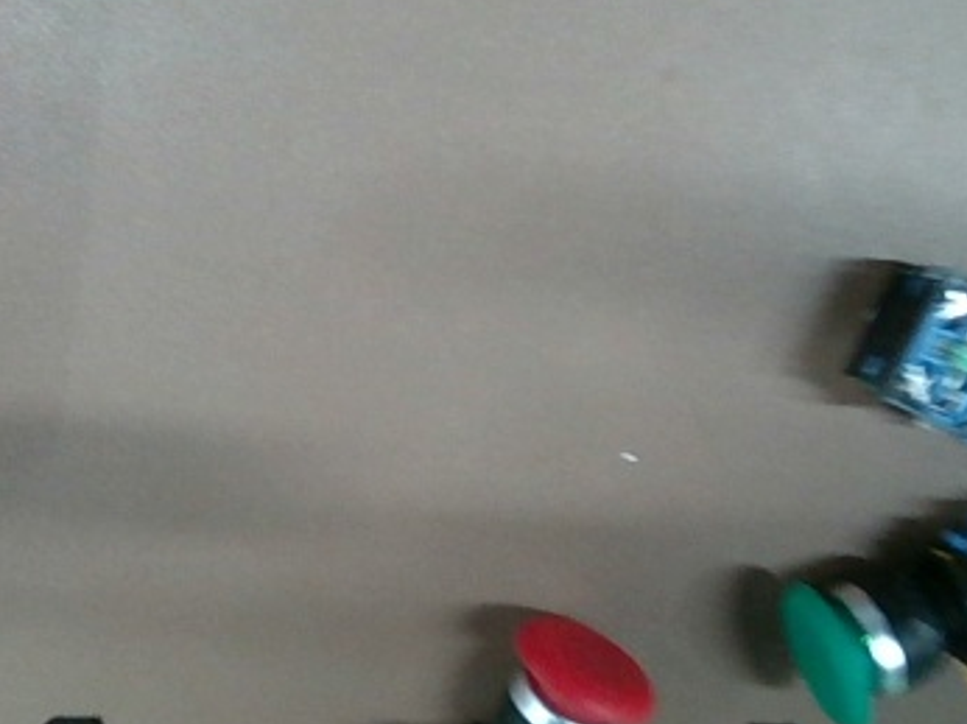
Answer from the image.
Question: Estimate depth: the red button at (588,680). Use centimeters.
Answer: 26.3 centimeters.

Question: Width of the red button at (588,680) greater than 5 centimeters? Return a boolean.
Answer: False

